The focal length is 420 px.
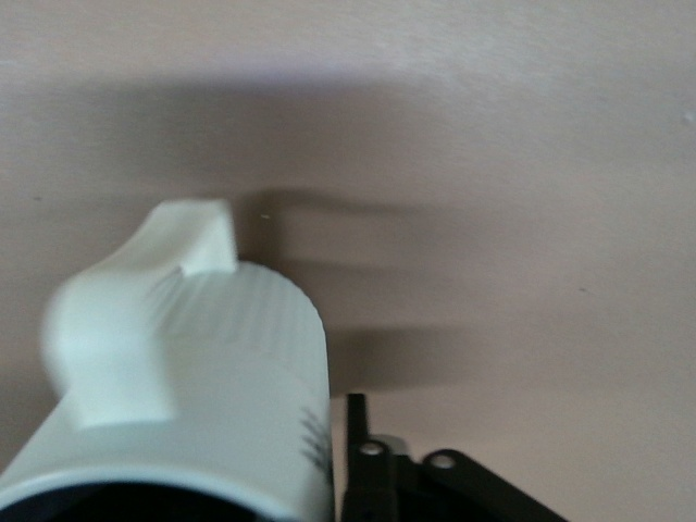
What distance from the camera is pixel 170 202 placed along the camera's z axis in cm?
15.2

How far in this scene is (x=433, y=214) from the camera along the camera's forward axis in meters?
0.15

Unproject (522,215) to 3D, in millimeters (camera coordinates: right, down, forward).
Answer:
(63, -17, 153)

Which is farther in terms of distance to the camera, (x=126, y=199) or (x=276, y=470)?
(x=126, y=199)

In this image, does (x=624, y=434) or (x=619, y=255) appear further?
(x=624, y=434)

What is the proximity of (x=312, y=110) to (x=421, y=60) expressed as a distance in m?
0.04

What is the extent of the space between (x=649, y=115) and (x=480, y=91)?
0.192 ft

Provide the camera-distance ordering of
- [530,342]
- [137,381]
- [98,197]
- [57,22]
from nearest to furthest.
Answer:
1. [137,381]
2. [57,22]
3. [98,197]
4. [530,342]

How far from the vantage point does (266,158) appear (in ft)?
0.48

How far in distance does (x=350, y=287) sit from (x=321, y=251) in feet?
0.06

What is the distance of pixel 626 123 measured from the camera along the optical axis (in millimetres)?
141

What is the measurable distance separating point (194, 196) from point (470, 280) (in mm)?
108

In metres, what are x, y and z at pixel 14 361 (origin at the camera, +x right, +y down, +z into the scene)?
(-0.143, 0.042, 0.177)

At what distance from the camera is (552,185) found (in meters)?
0.15

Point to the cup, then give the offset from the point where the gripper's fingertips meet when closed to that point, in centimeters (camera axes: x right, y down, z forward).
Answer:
[206,370], offset (-2.3, -3.4, -6.5)

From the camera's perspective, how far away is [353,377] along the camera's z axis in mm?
181

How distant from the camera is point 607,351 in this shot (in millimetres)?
175

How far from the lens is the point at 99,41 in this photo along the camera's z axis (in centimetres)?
13.3
